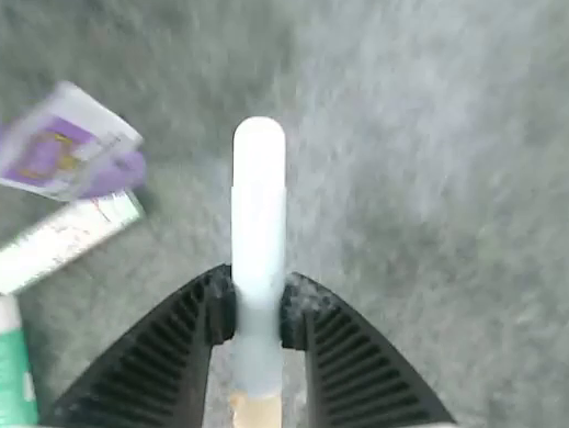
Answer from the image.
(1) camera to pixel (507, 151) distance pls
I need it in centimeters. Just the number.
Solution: 20.7
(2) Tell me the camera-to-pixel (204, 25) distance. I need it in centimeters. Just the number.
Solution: 20.0
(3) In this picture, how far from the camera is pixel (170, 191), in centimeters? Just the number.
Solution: 20.1
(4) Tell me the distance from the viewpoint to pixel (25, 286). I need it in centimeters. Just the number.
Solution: 19.9
